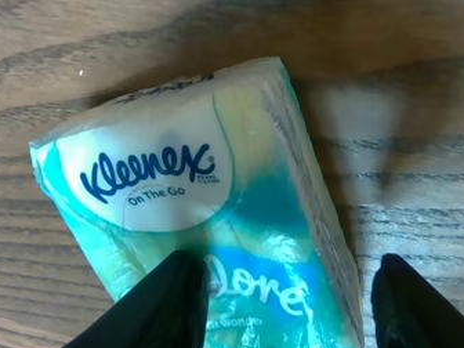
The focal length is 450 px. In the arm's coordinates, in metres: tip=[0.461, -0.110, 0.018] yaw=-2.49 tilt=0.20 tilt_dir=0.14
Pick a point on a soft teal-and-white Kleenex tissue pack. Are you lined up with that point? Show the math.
Soft teal-and-white Kleenex tissue pack: pixel (184, 185)
Where the gripper would land: (276, 275)
Error right in the image ≈ -0.017 m
Error up in the image ≈ 0.024 m
Image right, in the arm's axes = (cos(yaw), sin(yaw)) = (cos(-2.49), sin(-2.49)) = (-0.795, -0.606)
Image up, in the arm's axes = (-sin(yaw), cos(yaw)) = (0.606, -0.795)
Move = error right × image right + error up × image up = -0.017 × (-0.795, -0.606) + 0.024 × (0.606, -0.795) = (0.028, -0.009) m
New position = tip + move = (0.461, -0.110) + (0.028, -0.009) = (0.489, -0.119) m
Length of the move = √(0.028² + (-0.009)²) = 0.029 m
Lined up (within 0.02 m)? 0.029 ≥ 0.02, so no
